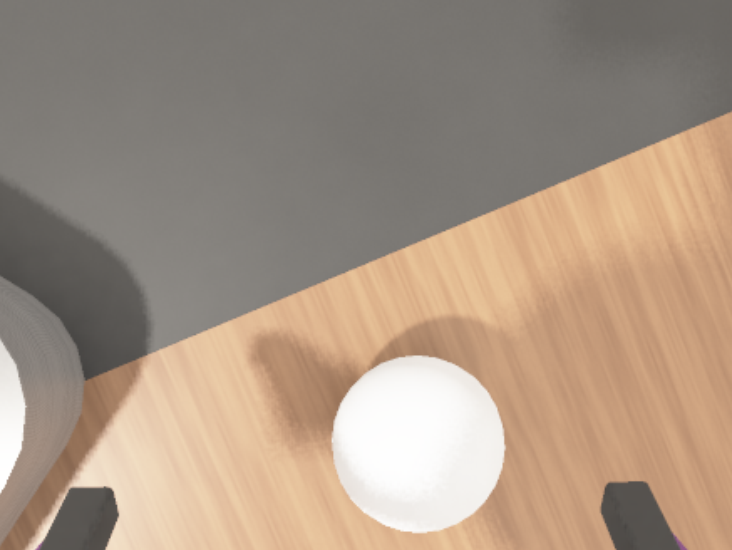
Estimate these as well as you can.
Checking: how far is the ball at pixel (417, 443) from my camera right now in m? 0.144 metres.
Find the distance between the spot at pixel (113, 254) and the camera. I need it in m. 0.178 metres.
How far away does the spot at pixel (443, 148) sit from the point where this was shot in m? 0.185 metres.
